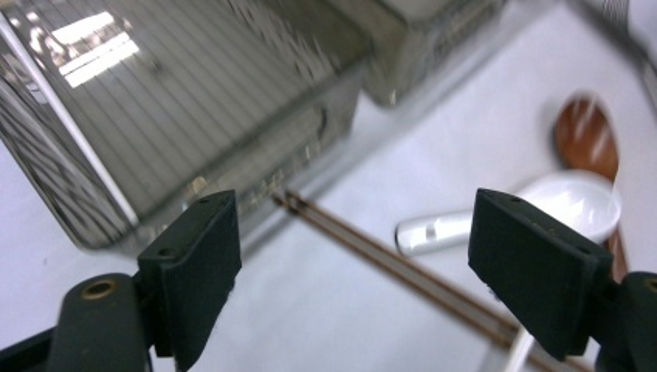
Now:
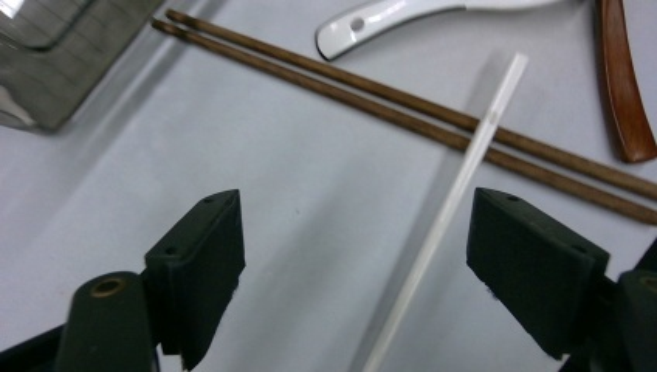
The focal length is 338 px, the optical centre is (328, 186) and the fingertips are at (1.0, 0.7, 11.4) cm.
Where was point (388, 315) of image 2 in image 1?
out of view
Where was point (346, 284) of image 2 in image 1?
out of view
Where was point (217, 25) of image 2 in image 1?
[322, 207]
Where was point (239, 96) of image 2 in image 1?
[327, 268]
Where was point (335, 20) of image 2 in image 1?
[413, 225]
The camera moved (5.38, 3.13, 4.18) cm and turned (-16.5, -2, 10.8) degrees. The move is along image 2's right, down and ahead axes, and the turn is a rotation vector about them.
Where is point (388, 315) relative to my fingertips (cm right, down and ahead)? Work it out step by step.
In image 1: out of view, so can't triangulate
Estimated depth ~ 15.1 cm
Right of the camera = (x - centre x) * depth / focal length = (388 - 328) * 15.1 / 338 = 2.7 cm
Down from the camera = (y - centre y) * depth / focal length = (315 - 186) * 15.1 / 338 = 5.8 cm
From the fingertips = (right, down, depth) - fingertips = (2.7, 5.8, 15.1) - (1.0, 0.7, 11.4) = (1.7, 5.1, 3.7) cm
If I closed now, would that point be between the fingertips? no
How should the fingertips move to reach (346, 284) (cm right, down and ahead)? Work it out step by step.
In image 1: out of view, so can't triangulate
Estimated depth ~ 15.3 cm
Right of the camera = (x - centre x) * depth / focal length = (346 - 328) * 15.3 / 338 = 0.8 cm
Down from the camera = (y - centre y) * depth / focal length = (284 - 186) * 15.3 / 338 = 4.4 cm
From the fingertips = (right, down, depth) - fingertips = (0.8, 4.4, 15.3) - (1.0, 0.7, 11.4) = (-0.2, 3.7, 3.9) cm
If I closed now, would that point be between the fingertips? no
